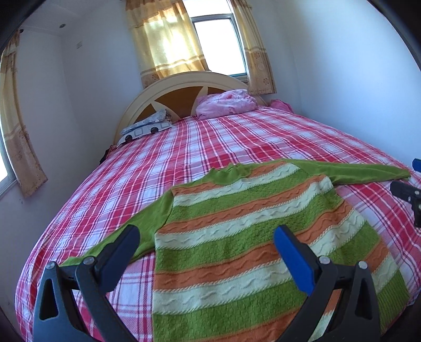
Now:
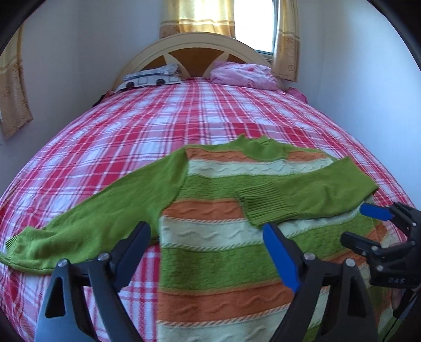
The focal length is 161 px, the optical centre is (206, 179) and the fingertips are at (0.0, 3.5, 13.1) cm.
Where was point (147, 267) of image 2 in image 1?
[149, 264]
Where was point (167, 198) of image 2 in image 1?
[160, 223]
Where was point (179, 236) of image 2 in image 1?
[165, 242]
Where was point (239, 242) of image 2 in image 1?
[202, 241]
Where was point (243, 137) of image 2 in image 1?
[213, 169]
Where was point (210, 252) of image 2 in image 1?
[184, 250]
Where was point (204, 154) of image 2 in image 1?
[184, 190]
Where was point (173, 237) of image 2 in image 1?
[161, 243]
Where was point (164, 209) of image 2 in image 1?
[157, 229]
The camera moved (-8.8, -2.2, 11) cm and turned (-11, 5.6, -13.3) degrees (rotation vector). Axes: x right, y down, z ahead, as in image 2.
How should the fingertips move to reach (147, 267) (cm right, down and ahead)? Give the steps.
Same point in image 1: (149, 264)
Lens distortion: noticeable, but triangulation still works here
Corrected for the turn = (149, 264) rotated by (11, -5.6, 13.3) degrees = (121, 214)
Parallax in y = 214 - 267 = -53 px
Pixels from centre = 214 - 179 = 35 px
Depth = (focal length * move down - pixels from centre * move ahead) / parallax = (161 * (-2.2) - 35 * 11) / (-53) = (-354.2 - 385) / (-53) = -739.2 / (-53) = 13.9 cm
Right of the camera ~ -6.0 cm
Down from the camera ~ 9.0 cm
Offset = (right, down, depth) - fingertips = (-6.0, 9.0, 13.9) - (0.0, 3.5, 13.1) = (-6.0, 5.5, 0.8) cm
Would closing now pinch that exact spot? no
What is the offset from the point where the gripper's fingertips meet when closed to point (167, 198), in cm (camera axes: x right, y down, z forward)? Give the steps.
Same point in image 1: (160, 223)
Lens distortion: too large to triangulate
Estimated depth ~ 20.8 cm
Right of the camera = (x - centre x) * depth / focal length = (167 - 206) * 20.8 / 161 = -5.0 cm
Down from the camera = (y - centre y) * depth / focal length = (198 - 179) * 20.8 / 161 = 2.5 cm
Offset = (right, down, depth) - fingertips = (-5.0, 2.5, 20.8) - (0.0, 3.5, 13.1) = (-5.0, -1.0, 7.7) cm
Would closing now pinch that exact spot? no
